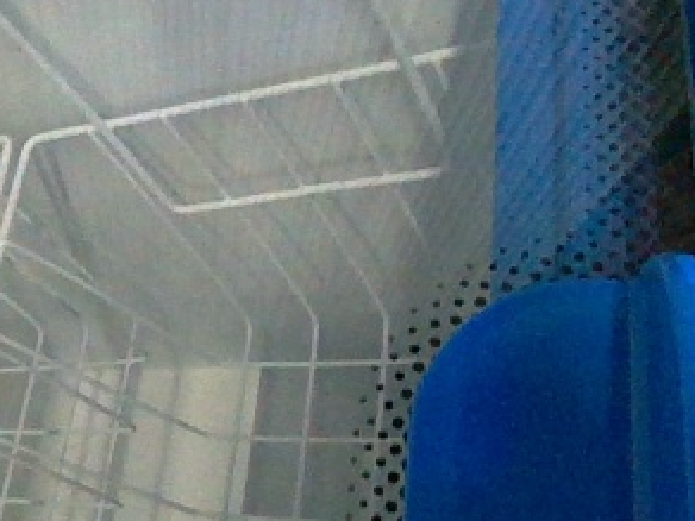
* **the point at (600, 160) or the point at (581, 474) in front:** the point at (581, 474)
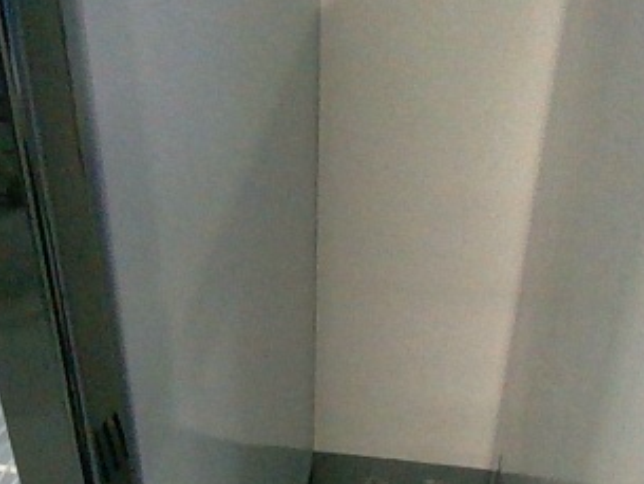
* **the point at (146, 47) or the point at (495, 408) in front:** the point at (146, 47)
